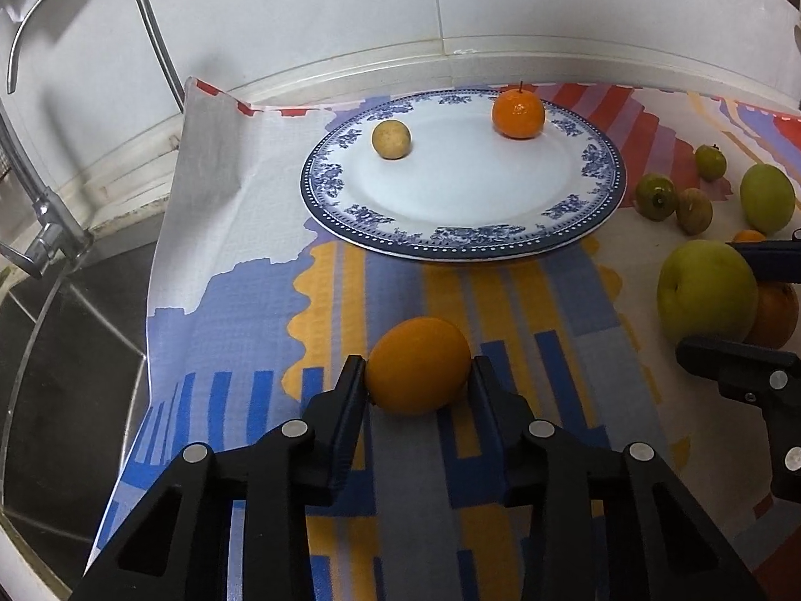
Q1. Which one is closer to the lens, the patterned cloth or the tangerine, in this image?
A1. The patterned cloth, it seems.

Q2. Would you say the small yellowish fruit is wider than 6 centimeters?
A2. no

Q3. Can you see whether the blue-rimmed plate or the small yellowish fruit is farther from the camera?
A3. the small yellowish fruit

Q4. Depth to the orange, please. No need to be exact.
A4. Estimated at 11 centimeters.

